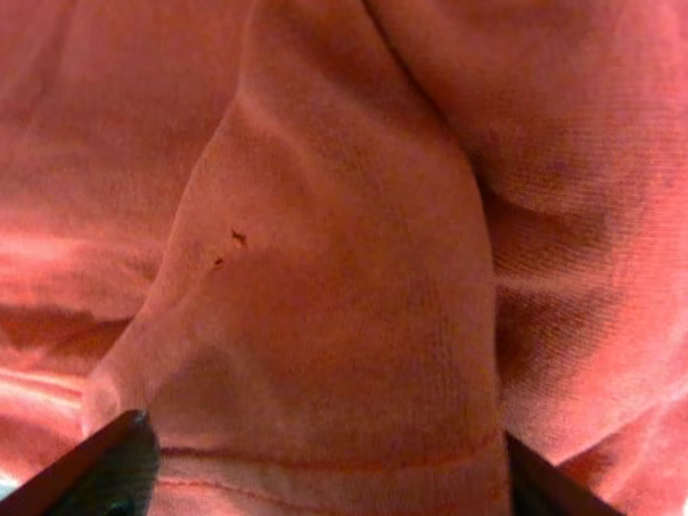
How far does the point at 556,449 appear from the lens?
8.9 centimetres

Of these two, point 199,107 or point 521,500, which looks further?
point 199,107

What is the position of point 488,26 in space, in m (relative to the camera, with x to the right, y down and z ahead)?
(0.020, -0.032, 0.073)

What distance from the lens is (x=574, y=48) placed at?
70 mm

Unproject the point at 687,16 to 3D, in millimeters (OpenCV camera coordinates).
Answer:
(46, -32, 72)

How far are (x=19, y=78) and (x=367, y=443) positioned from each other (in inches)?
4.36

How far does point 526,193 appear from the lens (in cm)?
7.7

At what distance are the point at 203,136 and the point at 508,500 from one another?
0.289 feet

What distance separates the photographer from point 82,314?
0.136 metres

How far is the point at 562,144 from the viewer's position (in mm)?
73

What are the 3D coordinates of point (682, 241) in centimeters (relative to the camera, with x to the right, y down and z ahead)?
(4.8, -0.2, 7.7)

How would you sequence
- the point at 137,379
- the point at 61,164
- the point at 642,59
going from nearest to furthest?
the point at 642,59
the point at 137,379
the point at 61,164

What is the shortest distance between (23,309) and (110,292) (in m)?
0.032

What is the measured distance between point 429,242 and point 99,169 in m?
0.083

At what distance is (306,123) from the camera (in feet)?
0.256

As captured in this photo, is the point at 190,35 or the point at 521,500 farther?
the point at 190,35

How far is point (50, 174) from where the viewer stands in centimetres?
11.8

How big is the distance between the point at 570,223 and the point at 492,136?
17mm

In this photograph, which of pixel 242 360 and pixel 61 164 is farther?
pixel 61 164

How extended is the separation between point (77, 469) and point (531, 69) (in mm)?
81

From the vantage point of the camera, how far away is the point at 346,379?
75 mm

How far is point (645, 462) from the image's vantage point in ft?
0.351

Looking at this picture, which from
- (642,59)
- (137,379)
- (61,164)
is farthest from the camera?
(61,164)
